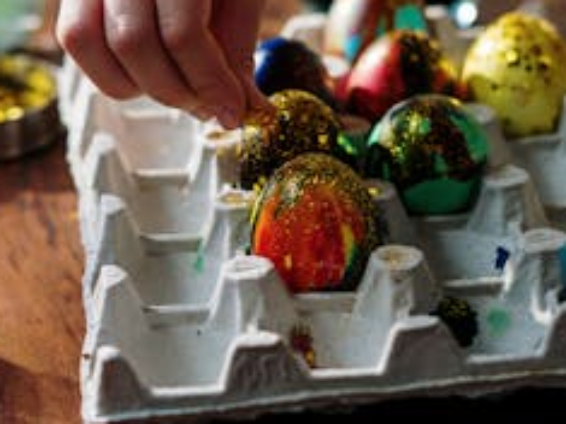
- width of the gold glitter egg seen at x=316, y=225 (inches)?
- ~2 inches
